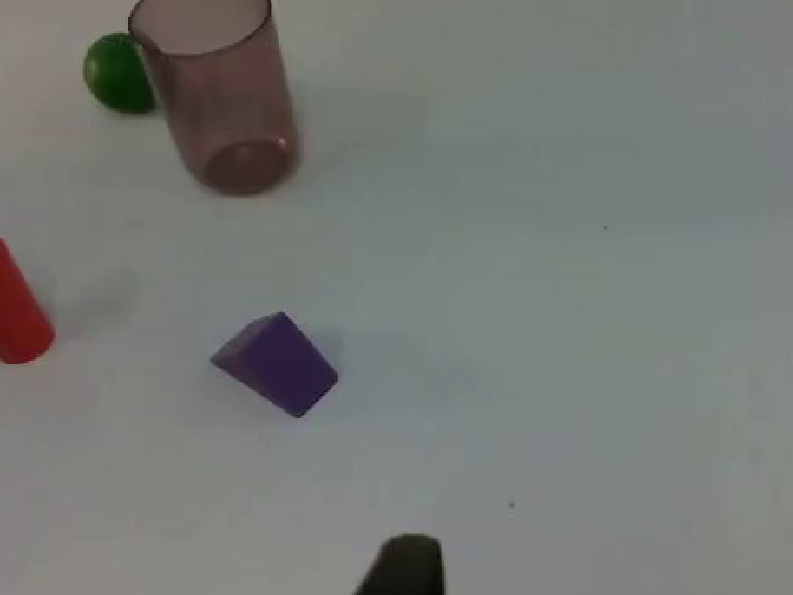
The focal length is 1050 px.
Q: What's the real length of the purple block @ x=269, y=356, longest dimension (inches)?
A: 1.8 inches
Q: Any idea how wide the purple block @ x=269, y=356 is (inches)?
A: 1.3 inches
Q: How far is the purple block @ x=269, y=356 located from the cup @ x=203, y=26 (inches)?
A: 7.5 inches
